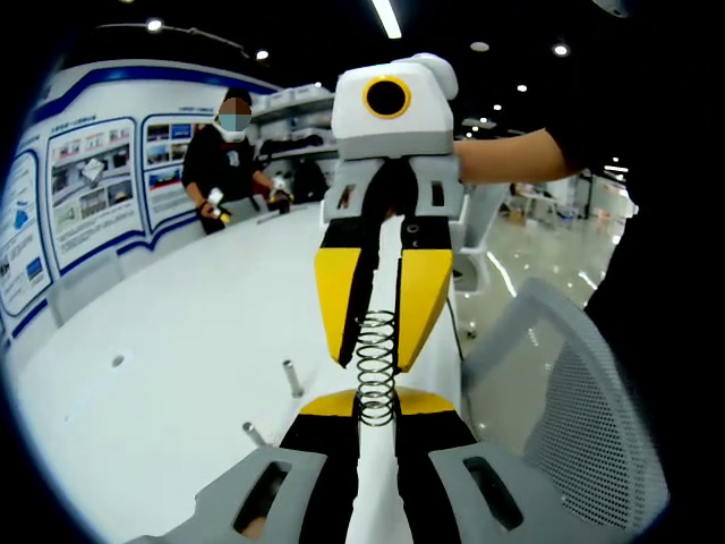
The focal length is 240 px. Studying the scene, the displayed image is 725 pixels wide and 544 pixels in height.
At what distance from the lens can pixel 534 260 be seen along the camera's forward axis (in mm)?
2577

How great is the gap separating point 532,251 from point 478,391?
3.47 m

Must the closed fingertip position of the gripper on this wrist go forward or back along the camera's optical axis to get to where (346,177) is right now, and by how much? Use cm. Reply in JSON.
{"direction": "forward", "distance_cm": 2.3}

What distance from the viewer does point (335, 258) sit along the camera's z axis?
0.10 metres

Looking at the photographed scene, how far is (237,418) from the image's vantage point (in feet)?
0.75

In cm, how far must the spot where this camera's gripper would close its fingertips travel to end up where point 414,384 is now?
19.9

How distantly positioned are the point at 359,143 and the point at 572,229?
591.4cm

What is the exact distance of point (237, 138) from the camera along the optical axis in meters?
1.09

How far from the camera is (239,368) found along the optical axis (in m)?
0.30

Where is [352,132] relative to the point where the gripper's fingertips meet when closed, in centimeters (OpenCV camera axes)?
(-1.3, -14.7, 1.2)

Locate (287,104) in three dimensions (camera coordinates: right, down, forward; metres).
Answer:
(-0.840, -1.786, 1.905)

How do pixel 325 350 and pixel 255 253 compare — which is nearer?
pixel 325 350

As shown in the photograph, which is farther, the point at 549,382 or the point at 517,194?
the point at 517,194

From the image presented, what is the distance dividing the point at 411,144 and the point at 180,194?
2.52 m

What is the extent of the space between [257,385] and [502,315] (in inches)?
13.41

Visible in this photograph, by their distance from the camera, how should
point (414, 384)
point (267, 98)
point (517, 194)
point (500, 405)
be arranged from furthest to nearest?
point (517, 194) → point (267, 98) → point (414, 384) → point (500, 405)

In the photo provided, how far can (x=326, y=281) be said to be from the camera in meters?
0.10

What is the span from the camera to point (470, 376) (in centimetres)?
29.0

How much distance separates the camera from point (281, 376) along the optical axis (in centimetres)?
30.0

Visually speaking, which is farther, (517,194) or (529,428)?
(517,194)

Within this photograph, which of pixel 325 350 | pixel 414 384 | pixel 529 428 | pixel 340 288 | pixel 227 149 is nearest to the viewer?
pixel 340 288

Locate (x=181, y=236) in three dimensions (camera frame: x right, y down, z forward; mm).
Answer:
(-1837, -408, 1813)

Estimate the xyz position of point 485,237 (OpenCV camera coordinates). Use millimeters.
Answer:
(506, -174, 942)

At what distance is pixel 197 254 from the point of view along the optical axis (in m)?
0.79

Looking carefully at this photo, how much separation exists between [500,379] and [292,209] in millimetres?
1614

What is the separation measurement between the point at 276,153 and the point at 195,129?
989 millimetres

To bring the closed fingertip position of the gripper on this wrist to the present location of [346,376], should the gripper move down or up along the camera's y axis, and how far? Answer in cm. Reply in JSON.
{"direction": "down", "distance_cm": 7.6}
